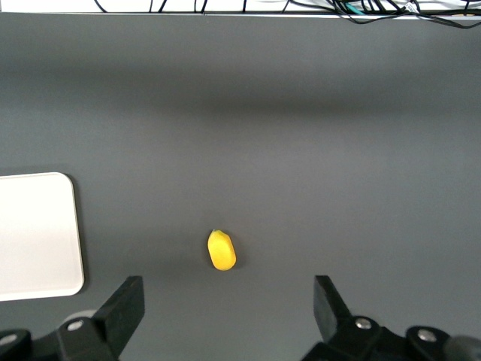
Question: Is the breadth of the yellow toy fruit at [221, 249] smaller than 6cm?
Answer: yes

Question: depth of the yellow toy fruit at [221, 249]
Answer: 57.2cm

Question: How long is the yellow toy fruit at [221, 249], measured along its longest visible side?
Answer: 8.1cm

